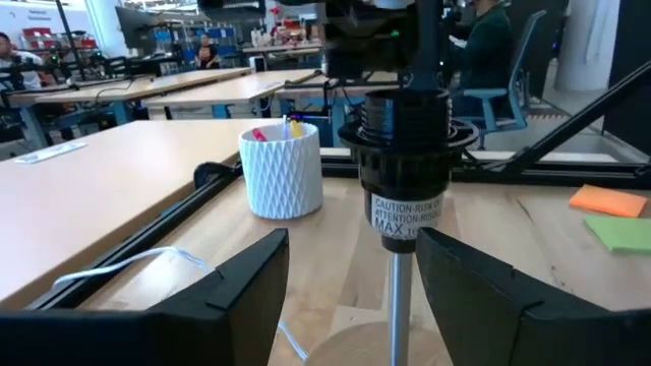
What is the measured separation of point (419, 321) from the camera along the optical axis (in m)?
0.30

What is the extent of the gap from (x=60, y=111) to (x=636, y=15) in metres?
4.67

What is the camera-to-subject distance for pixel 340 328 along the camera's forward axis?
1.001ft

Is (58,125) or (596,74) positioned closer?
(58,125)

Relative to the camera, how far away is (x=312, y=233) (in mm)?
459

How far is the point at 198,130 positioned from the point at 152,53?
3164 millimetres

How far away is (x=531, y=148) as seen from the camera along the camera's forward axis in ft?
1.74

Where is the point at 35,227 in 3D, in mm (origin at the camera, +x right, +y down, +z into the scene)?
(-509, 73, 567)

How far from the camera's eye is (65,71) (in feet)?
9.97

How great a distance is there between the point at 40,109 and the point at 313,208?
327.9 centimetres

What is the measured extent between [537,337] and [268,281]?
0.05 meters

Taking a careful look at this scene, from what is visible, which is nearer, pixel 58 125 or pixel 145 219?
pixel 145 219

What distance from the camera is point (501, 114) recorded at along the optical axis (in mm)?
2135

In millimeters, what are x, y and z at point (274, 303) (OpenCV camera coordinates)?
(-14, 30, 84)

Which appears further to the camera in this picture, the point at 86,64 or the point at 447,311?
the point at 86,64

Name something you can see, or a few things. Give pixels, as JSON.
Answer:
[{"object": "stem", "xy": [401, 295]}]

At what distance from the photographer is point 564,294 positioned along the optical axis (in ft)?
0.21

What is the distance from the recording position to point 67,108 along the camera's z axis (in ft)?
9.33
